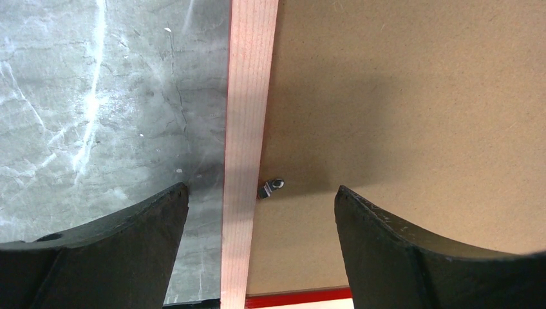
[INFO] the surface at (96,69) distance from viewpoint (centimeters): 11
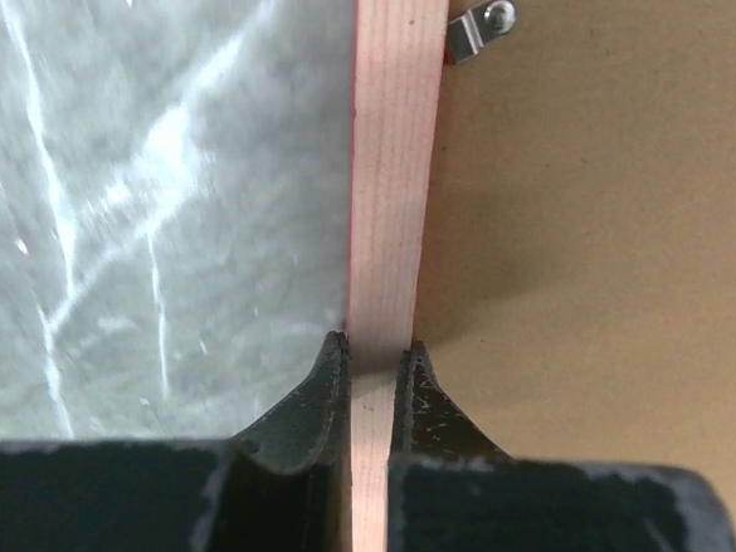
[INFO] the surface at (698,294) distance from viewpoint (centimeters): 15
